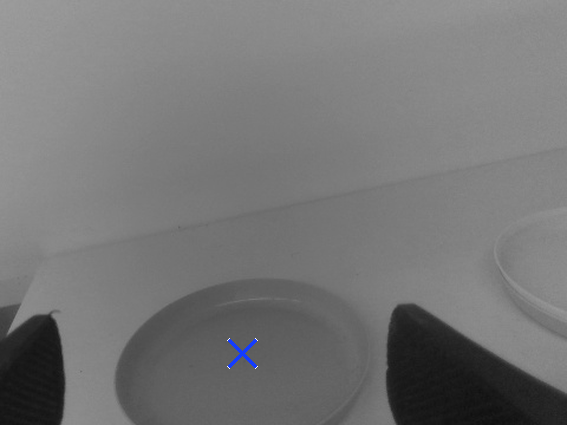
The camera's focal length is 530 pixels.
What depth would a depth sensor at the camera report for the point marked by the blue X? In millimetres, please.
~419 millimetres
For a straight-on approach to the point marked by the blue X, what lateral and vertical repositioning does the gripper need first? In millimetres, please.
Right: 24 millimetres, then down: 181 millimetres
